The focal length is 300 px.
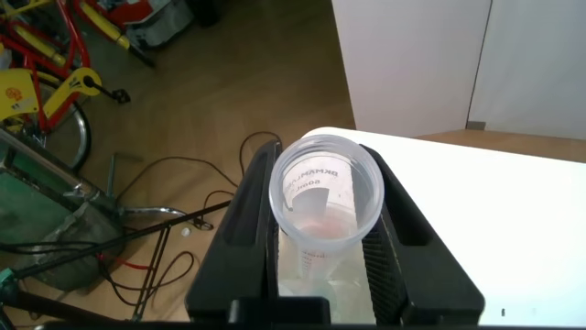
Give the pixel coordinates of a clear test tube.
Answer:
(325,196)

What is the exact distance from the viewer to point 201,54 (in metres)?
2.28

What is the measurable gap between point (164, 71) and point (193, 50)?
0.930ft

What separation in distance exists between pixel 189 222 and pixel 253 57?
1.24 metres

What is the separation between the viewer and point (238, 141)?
152.4 cm

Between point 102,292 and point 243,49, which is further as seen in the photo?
point 243,49

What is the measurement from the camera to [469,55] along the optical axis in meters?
0.87

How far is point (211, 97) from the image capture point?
1860mm

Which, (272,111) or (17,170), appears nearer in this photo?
(17,170)

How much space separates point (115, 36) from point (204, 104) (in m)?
0.96

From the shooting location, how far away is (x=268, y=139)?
1466mm

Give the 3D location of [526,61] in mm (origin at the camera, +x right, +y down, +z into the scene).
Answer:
(673, -288, 827)

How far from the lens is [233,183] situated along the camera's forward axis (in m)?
1.36

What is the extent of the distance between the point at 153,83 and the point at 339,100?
1484 mm

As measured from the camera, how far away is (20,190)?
107.8cm

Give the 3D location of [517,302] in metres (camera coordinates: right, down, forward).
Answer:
(0.140, 0.085, 0.179)

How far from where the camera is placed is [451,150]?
0.841 ft

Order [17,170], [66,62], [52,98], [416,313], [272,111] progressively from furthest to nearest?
[66,62] > [52,98] > [272,111] > [17,170] > [416,313]
